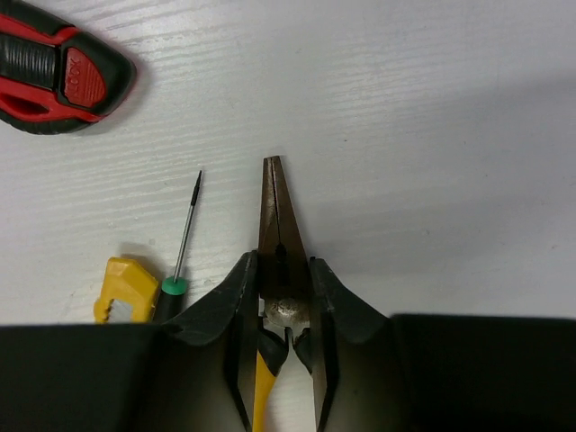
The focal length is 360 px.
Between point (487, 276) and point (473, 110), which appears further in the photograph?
point (487, 276)

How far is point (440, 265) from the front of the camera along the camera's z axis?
0.149 m

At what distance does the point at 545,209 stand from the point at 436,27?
8.4 centimetres

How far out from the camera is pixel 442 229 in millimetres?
144

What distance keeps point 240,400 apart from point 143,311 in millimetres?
77

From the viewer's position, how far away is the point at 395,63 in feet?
0.409

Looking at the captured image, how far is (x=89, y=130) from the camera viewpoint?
13.3 cm

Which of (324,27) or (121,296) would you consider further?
(121,296)

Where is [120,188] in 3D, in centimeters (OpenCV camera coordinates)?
(-6.6, -1.0, 14.0)

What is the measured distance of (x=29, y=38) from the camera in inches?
4.30

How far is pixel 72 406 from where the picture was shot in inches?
1.15

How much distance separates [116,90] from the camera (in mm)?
118

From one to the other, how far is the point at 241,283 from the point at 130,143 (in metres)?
0.071

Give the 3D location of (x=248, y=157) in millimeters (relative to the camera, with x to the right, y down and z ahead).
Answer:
(-14, -22, 136)

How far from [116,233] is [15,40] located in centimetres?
7.4

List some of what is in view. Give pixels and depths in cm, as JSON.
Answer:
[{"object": "yellow-handled pliers", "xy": [275, 202], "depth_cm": 13.7}, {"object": "green-collared screwdriver", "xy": [174, 287], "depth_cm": 14.8}, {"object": "red-black knife", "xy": [54, 76], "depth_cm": 11.2}]

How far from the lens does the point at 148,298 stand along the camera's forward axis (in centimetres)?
14.7
